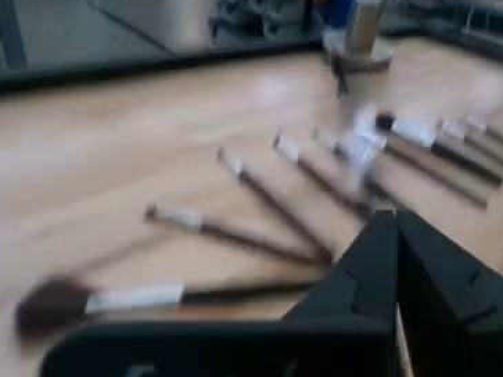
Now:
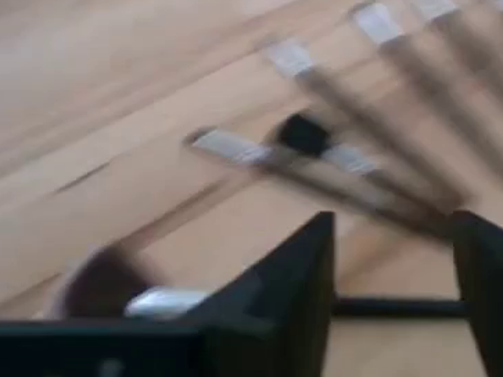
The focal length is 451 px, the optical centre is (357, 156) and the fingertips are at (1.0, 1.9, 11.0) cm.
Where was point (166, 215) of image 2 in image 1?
[112, 254]
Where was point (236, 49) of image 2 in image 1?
[191, 158]
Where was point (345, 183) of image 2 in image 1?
[260, 238]
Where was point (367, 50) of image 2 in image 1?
[281, 164]
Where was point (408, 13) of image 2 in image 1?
[311, 144]
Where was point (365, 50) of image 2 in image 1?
[278, 164]
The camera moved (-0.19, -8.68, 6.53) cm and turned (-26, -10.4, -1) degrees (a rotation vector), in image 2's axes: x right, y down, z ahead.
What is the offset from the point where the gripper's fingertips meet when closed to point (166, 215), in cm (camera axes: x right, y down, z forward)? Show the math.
Match in image 1: (112, 254)
Lens distortion: small
Corrected for the turn = (112, 254) rotated by (26, 10.4, 1) degrees = (209, 42)
Parallax in y = 42 - 215 = -173 px
Pixels from centre = 42 - 156 = -114 px
Depth = (focal length * move down - pixels from centre * move ahead) / parallax = (451 * (-8.68) - (-114) * 6.53) / (-173) = (-3914.68 - (-744.42)) / (-173) = -3170.26 / (-173) = 18.3 cm
Right of the camera = (x - centre x) * depth / focal length = (166 - 357) * 18.3 / 451 = -7.8 cm
Down from the camera = (y - centre y) * depth / focal length = (215 - 156) * 18.3 / 451 = 2.4 cm
From the fingertips = (right, down, depth) - fingertips = (-7.8, 2.4, 18.3) - (1.0, 1.9, 11.0) = (-8.8, 0.5, 7.3) cm
Would the fingertips close on that exact spot? no
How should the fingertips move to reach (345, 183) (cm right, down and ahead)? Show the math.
Match in image 1: (260, 238)
Lens distortion: small
Corrected for the turn = (260, 238) rotated by (26, 10.4, 1) degrees = (344, 28)
Parallax in y = 28 - 183 = -155 px
Pixels from centre = 28 - 156 = -128 px
Depth = (focal length * move down - pixels from centre * move ahead) / parallax = (451 * (-8.68) - (-128) * 6.53) / (-155) = (-3914.68 - (-835.84)) / (-155) = -3078.84 / (-155) = 19.9 cm
Right of the camera = (x - centre x) * depth / focal length = (345 - 357) * 19.9 / 451 = -0.5 cm
Down from the camera = (y - centre y) * depth / focal length = (183 - 156) * 19.9 / 451 = 1.2 cm
From the fingertips = (right, down, depth) - fingertips = (-0.5, 1.2, 19.9) - (1.0, 1.9, 11.0) = (-1.5, -0.7, 8.9) cm
Would the fingertips close on that exact spot? no
